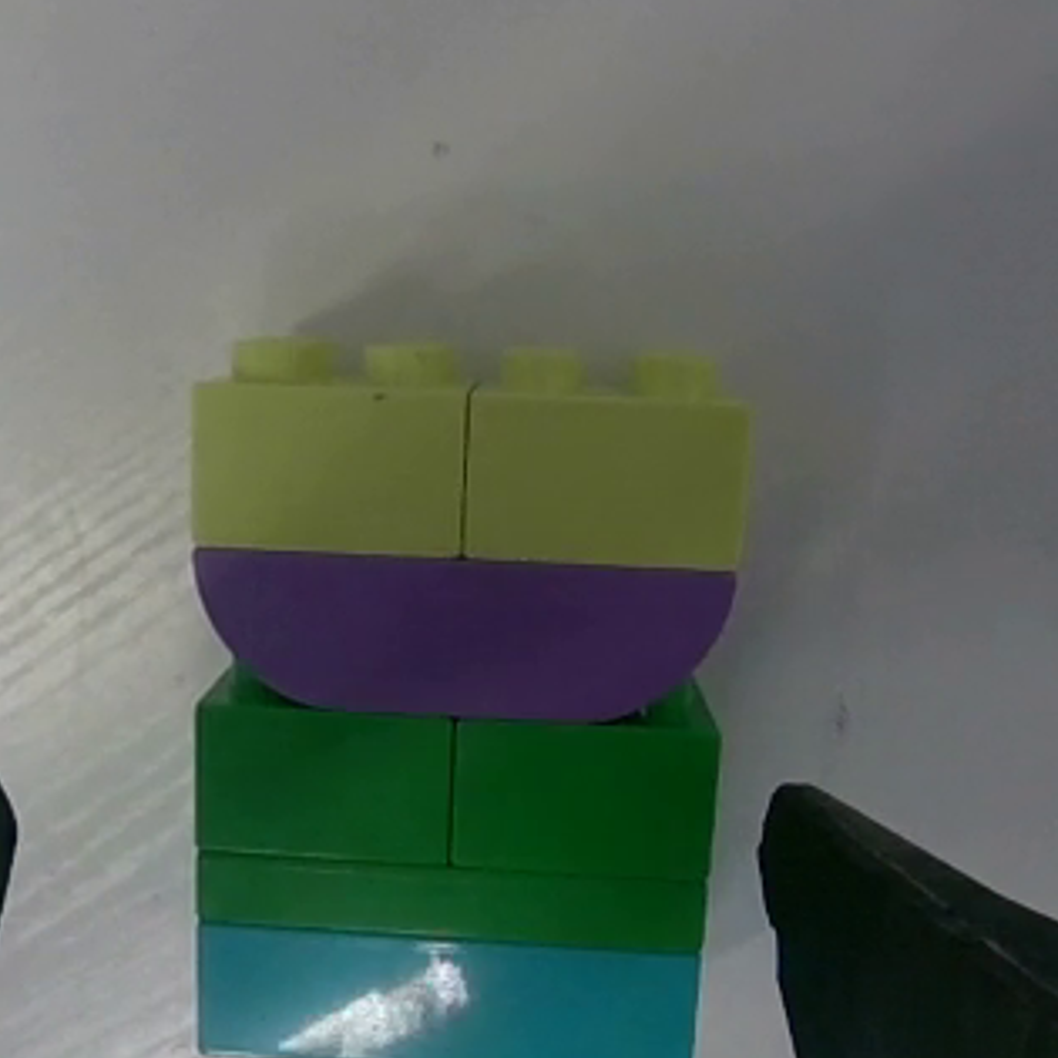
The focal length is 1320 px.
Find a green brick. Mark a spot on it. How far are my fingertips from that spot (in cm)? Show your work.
Where the fingertips would meet: pixel (378, 815), depth ≈ 14.9 cm
Green brick: pixel (314, 784), depth ≈ 16.2 cm
Forward = object depth − fingertip depth = 16.2 − 14.9 = 1.3 cm
Right of the fingertips ≈ -0.8 cm
Down from the fingertips ≈ -0.2 cm
Total distance = √(forward² + right² + down²) = √(1.3² + (-0.8)² + (-0.2)²) = 1.5 cm
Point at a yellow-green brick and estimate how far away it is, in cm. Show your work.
Pixel: (314, 458)
Edges: (191, 440), (466, 452)
Apparent size = √((466 − 191)² + (452 − 440)²) = 275 px
True size ≈ 3.2 cm
Depth = focal length × true size / apparent size = 1320 × 3.2 / 275 = 15.4 cm
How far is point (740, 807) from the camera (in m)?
0.192
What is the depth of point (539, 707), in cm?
15.7
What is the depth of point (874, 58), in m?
0.167
